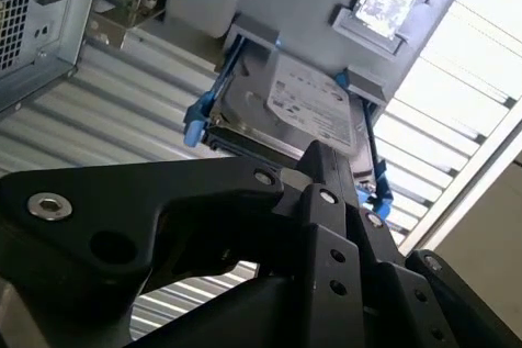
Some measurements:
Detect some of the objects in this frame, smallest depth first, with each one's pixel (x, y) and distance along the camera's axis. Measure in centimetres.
blue drive bracket: [196, 119]; 20.5 cm
blue drive bracket: [381, 201]; 23.4 cm
silver hard drive: [274, 101]; 25.8 cm

